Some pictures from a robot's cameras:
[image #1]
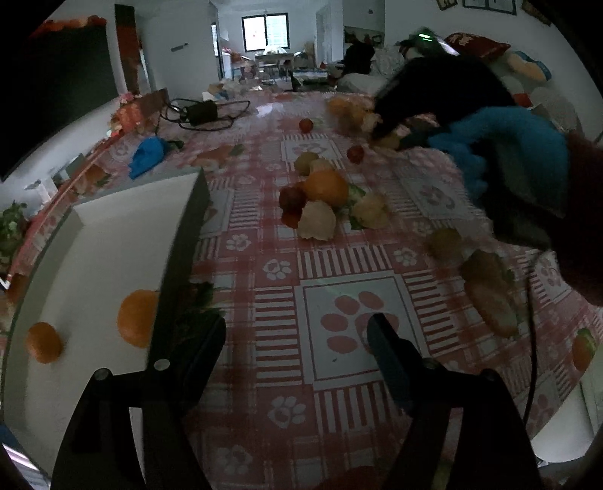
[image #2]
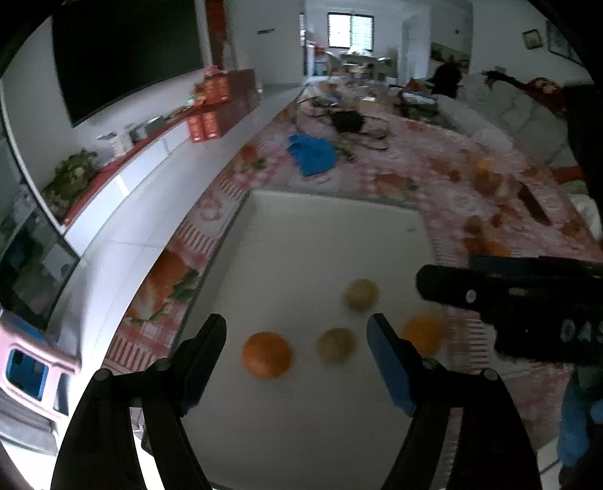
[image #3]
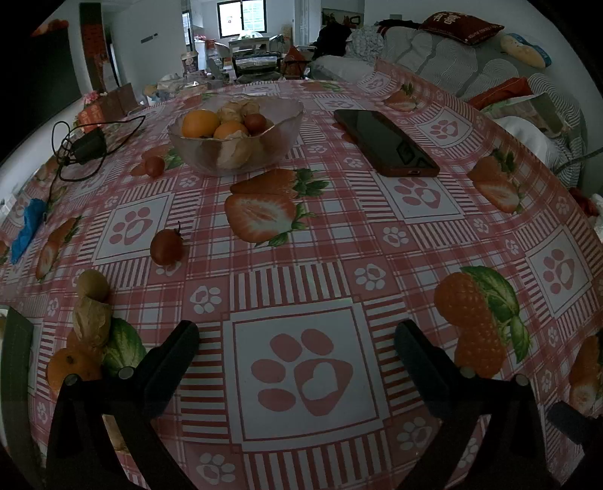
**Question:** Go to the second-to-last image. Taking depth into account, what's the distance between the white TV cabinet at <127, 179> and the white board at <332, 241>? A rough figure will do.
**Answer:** 160 cm.

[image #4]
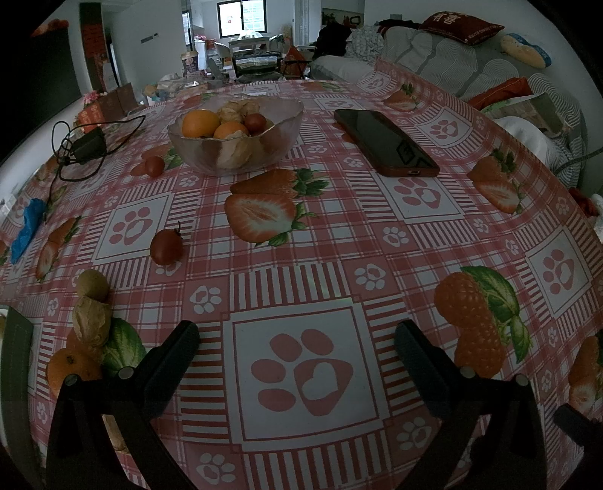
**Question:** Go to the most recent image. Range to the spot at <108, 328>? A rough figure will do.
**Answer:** 10 cm.

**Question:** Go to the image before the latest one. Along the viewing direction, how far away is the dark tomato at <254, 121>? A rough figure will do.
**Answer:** 19 cm.

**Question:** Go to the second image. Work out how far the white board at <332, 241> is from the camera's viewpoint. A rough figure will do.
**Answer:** 25 cm.

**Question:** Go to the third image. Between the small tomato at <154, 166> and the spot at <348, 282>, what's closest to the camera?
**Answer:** The spot at <348, 282>.

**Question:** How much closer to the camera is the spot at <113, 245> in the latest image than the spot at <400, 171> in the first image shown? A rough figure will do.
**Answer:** 10 cm.

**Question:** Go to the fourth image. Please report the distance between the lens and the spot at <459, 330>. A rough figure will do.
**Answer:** 11 cm.

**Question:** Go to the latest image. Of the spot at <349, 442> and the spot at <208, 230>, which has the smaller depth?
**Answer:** The spot at <349, 442>.

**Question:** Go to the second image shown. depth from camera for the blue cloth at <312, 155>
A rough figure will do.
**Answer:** 37 cm.

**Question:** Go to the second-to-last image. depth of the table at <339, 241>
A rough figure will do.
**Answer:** 15 cm.

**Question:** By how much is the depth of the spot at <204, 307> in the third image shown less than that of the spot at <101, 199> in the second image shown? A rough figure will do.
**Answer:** 90 cm.

